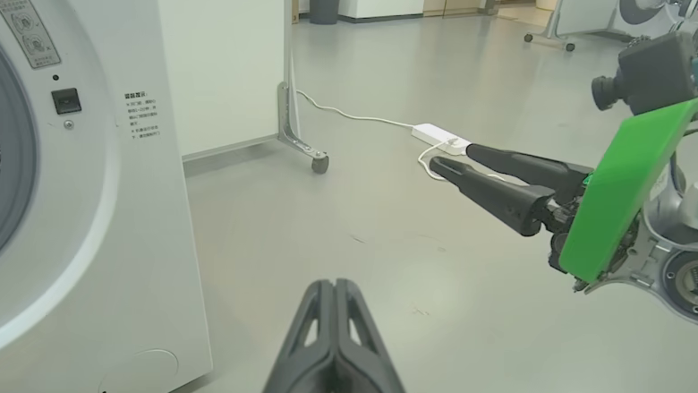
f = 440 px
Is the surface at (x=387, y=243) further away from the camera than the surface at (x=526, y=108)? Return a boolean. false
Is the surface at (x=134, y=325) further away from the camera than the surface at (x=430, y=112)? Return a boolean. false
Is the surface at (x=72, y=164) further away from the camera than the surface at (x=526, y=180)? Return a boolean. true
Taking depth into account, what's the distance between the surface at (x=72, y=164) and the surface at (x=134, y=325)? Round it. 21 cm
how far away is the surface at (x=131, y=58) from the camera in this shot
Round it. 38 cm
What's the straight distance from the surface at (x=131, y=58) over to the surface at (x=526, y=180)? Round it. 34 cm
